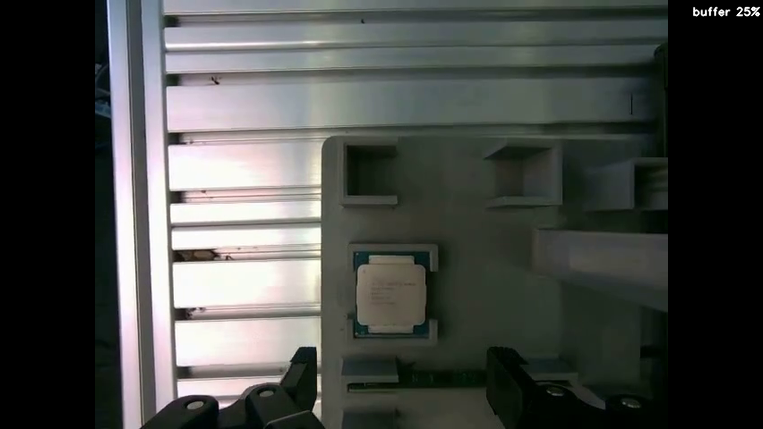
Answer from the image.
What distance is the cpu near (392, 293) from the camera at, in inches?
The scene depth at the cpu near (392, 293) is 8.7in.
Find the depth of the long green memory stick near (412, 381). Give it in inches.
The distance between the lens and the long green memory stick near (412, 381) is 8.6in.
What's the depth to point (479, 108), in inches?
In camera coordinates, point (479, 108) has a depth of 9.6in.
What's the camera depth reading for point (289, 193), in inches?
By my estimate, point (289, 193) is 9.5in from the camera.
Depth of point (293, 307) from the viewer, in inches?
The camera's distance to point (293, 307) comes out to 9.5in.
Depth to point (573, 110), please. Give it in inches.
Measured from the camera, point (573, 110) is 9.6in away.
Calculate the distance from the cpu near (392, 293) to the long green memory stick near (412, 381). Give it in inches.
The distance of the cpu near (392, 293) from the long green memory stick near (412, 381) is about 2.2in.
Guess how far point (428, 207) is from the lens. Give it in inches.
Point (428, 207) sits 9.2in from the camera.
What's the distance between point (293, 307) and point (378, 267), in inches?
As the crow flies, point (293, 307) to point (378, 267) is 2.7in.
